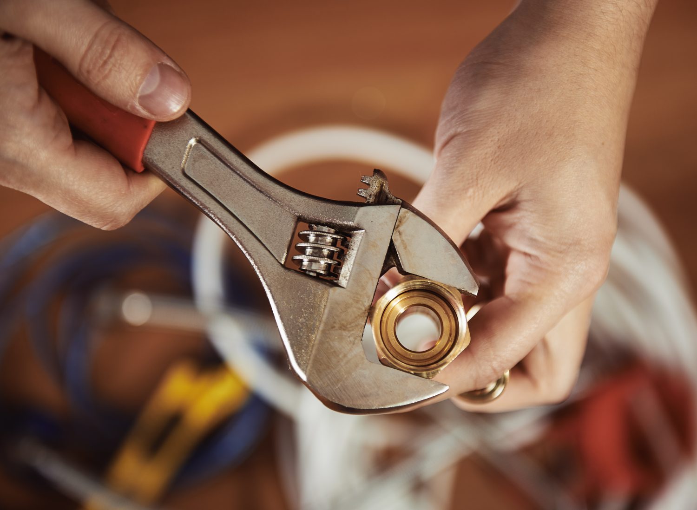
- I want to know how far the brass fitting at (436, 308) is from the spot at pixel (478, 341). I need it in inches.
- roughly 1.0in
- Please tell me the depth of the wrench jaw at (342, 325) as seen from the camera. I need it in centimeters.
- roughly 21.8cm
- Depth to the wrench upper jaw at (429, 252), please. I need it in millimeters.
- roughly 218mm
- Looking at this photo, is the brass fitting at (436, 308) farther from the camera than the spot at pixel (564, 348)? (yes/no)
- no
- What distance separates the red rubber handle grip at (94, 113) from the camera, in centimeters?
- roughly 23.6cm
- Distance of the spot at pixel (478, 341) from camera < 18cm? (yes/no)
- no
